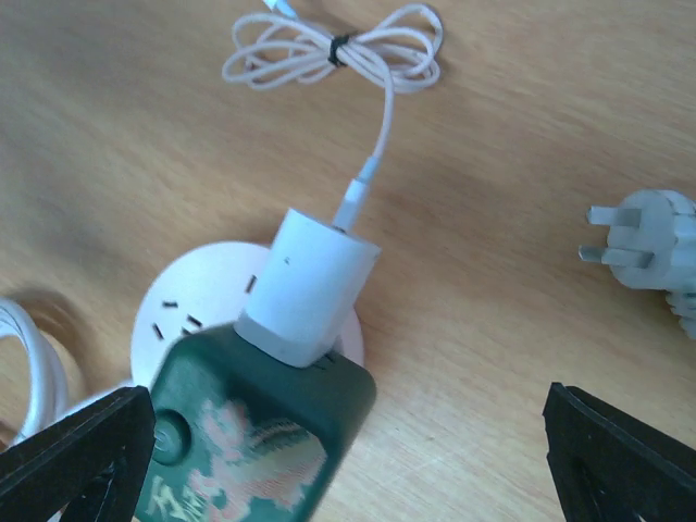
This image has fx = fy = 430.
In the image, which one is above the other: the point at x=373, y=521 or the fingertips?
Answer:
the fingertips
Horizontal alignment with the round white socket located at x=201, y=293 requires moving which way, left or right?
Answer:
left
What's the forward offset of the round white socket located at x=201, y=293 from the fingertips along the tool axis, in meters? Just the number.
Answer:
0.085
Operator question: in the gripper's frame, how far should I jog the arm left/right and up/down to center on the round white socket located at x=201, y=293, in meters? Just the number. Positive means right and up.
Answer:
[-0.062, -0.021]
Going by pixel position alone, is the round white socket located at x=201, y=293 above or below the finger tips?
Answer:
above
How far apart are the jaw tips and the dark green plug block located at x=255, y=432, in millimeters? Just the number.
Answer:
29
